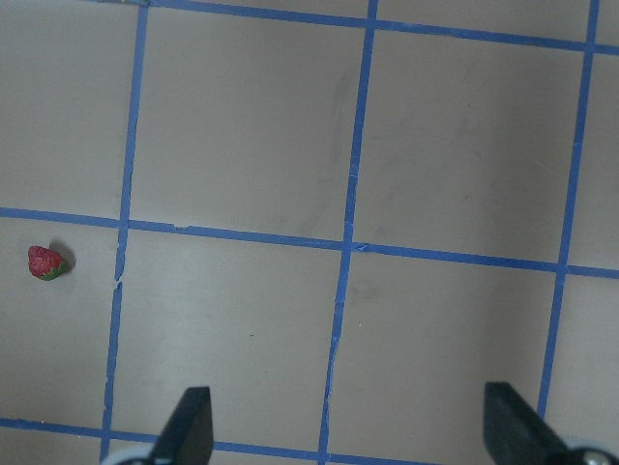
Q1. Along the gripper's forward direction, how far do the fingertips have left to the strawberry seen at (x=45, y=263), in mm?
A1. Approximately 297 millimeters

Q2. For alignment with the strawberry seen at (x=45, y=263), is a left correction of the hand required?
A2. Yes

